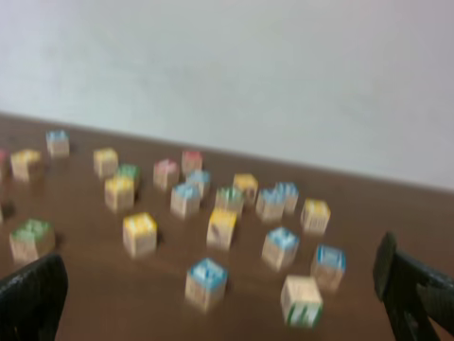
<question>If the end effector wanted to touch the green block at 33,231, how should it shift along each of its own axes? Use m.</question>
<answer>Left: 0.195 m, down: 0.121 m and forward: 0.190 m.</answer>
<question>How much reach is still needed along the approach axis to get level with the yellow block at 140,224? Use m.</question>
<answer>Approximately 0.222 m.</answer>
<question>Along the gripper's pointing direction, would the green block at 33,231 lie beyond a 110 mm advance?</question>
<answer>Yes.</answer>
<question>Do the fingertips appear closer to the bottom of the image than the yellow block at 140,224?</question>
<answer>Yes.</answer>
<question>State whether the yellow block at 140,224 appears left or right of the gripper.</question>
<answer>Left.</answer>
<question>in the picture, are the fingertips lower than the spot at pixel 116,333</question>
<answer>No.</answer>
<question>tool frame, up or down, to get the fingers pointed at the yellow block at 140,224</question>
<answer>Down.</answer>
